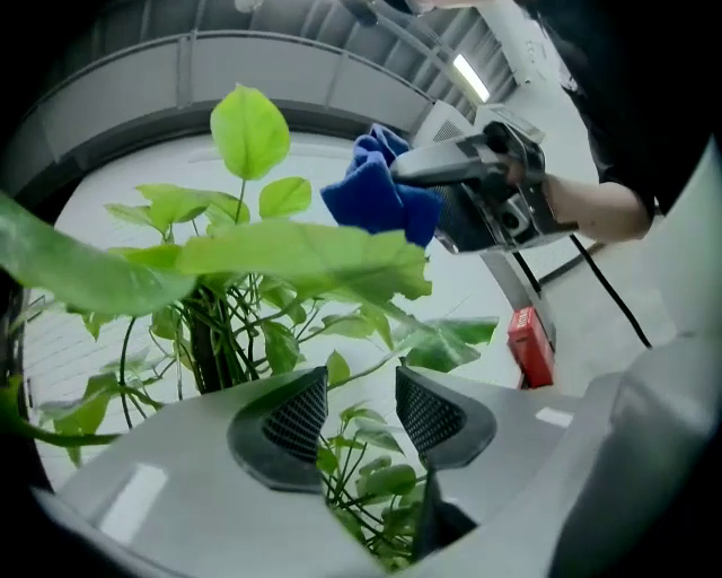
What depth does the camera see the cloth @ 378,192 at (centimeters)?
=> Its depth is about 10.9 cm.
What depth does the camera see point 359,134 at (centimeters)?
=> Its depth is about 189.1 cm.
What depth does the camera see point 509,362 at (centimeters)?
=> Its depth is about 102.4 cm.
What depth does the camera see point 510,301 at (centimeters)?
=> Its depth is about 136.9 cm.
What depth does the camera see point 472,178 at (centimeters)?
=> Its depth is about 12.3 cm.
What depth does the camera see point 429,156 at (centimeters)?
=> Its depth is about 11.1 cm.
